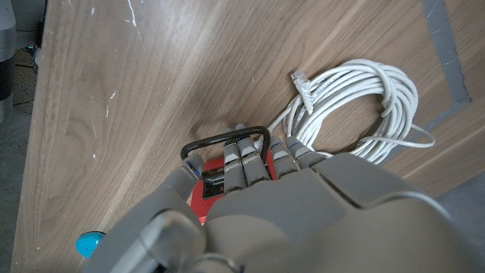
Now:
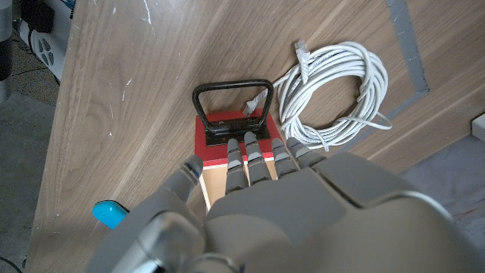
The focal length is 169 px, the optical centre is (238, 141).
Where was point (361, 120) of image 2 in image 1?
[390, 139]
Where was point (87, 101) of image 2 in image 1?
[66, 118]
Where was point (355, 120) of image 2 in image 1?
[382, 140]
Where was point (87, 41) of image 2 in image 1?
[63, 48]
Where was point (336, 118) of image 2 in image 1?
[360, 138]
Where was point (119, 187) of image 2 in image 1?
[106, 216]
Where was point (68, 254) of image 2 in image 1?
out of view
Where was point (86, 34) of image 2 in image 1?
[61, 40]
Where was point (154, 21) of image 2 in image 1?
[139, 23]
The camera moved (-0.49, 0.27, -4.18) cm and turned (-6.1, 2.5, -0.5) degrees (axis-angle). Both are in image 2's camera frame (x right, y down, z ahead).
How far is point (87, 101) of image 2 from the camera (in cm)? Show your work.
In image 1: (66, 118)
Lens distortion: small
Without the rotation = (66, 118) rotated by (6.1, -2.5, 0.5) degrees = (47, 96)
Parallax in x = 47 - 87 = -40 px
Pixels from centre = 47 - 238 = -191 px
Depth = (focal length * move right - pixels from centre * move ahead) / parallax = (169 * (-0.49) - (-191) * (-4.18)) / (-40) = (-82.81 - 798.38) / (-40) = -881.19 / (-40) = 22.0 cm
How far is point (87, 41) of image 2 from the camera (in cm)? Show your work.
In image 1: (63, 48)
Lens distortion: small, but non-square pixels can throw off triangulation
Depth: about 17.9 cm
